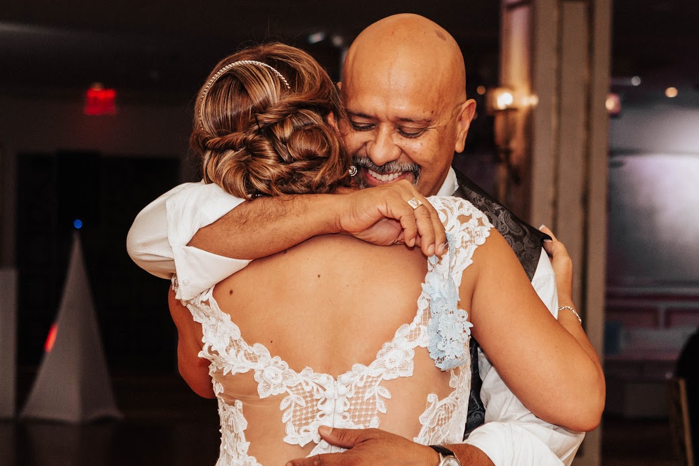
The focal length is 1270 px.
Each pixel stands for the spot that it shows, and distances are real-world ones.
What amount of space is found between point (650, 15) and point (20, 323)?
351 inches

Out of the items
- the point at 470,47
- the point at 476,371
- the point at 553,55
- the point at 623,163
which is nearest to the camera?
the point at 476,371

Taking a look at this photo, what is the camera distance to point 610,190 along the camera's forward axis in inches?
555

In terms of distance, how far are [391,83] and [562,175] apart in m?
5.70

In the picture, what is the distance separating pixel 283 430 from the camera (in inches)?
63.7

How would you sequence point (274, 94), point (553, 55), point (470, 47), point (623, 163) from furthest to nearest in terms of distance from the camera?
1. point (623, 163)
2. point (470, 47)
3. point (553, 55)
4. point (274, 94)

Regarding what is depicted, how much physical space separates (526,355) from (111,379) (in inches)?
488

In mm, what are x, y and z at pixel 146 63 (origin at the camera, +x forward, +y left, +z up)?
(12826, 2039, 1696)

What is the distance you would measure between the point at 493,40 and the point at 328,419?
910 centimetres

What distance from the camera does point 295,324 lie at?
158 centimetres

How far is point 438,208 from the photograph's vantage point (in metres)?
1.59

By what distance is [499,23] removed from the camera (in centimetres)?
964

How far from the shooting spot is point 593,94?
24.1ft

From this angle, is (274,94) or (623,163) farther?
(623,163)

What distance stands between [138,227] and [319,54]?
9.68m

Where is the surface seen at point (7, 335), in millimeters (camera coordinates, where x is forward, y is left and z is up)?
(10180, 2754, -827)

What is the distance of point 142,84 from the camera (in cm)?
1454

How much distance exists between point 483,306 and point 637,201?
13.1m

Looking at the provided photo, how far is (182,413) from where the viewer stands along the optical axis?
10.8 m

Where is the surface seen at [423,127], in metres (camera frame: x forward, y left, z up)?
(1.75, -0.10, 0.14)

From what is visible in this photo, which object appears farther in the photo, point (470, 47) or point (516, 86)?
point (470, 47)

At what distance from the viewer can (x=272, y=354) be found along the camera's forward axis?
1594 millimetres

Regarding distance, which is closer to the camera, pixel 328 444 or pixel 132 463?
pixel 328 444
